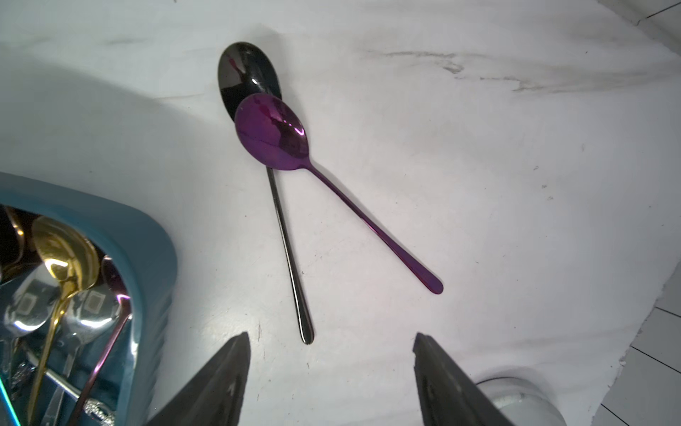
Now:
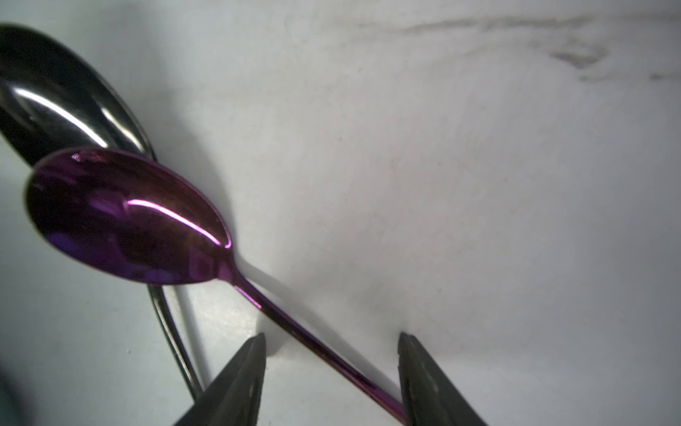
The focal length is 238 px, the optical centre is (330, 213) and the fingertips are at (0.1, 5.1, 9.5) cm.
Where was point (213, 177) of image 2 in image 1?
[302, 116]
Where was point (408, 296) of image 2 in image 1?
[391, 177]
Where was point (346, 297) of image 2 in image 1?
[362, 178]
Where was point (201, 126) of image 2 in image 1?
[297, 91]
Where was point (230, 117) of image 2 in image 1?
[311, 87]
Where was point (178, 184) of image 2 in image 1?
[291, 116]
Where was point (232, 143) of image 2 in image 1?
[311, 99]
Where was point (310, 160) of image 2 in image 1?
[346, 109]
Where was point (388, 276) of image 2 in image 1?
[381, 167]
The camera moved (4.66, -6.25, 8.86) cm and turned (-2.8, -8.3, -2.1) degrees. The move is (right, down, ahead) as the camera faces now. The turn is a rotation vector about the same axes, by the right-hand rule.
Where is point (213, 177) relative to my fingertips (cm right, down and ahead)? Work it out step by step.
In image 1: (302, 116)
Lens distortion: small
With the camera's turn undone = (302, 116) rotated by (2.8, 8.3, 2.1) degrees = (340, 102)
Disparity in x = 340 - 213 = 127 px
Pixels from centre = 340 - 330 = 10 px
Depth = (focal length * move right - pixels from centre * move ahead) / disparity = (238 * 4.66 - 10 * 8.86) / 127 = (1109.08 - 88.6) / 127 = 1020.48 / 127 = 8.0 cm
Right of the camera = (x - centre x) * depth / focal length = (213 - 330) * 8.0 / 238 = -3.9 cm
Down from the camera = (y - centre y) * depth / focal length = (177 - 213) * 8.0 / 238 = -1.2 cm
Offset = (right, down, depth) - fingertips = (-3.9, -1.2, 8.0) - (0.1, 5.1, 9.5) = (-4.0, -6.3, -1.5) cm
If I closed now, would that point be between the fingertips? no
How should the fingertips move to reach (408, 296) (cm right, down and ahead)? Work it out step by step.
In image 1: (391, 177)
Lens distortion: small
With the camera's turn undone = (391, 177) rotated by (2.8, 8.3, 2.1) degrees = (432, 166)
Disparity in y = 166 - 296 = -130 px
Pixels from centre = 166 - 213 = -47 px
Depth = (focal length * move down - pixels from centre * move ahead) / disparity = (238 * (-6.25) - (-47) * 8.86) / (-130) = (-1487.5 - (-416.42)) / (-130) = -1071.08 / (-130) = 8.2 cm
Right of the camera ≈ 2.7 cm
Down from the camera ≈ 2.7 cm
Offset = (right, down, depth) - fingertips = (2.7, 2.7, 8.2) - (0.1, 5.1, 9.5) = (2.6, -2.4, -1.3) cm
If I closed now, would that point be between the fingertips? no
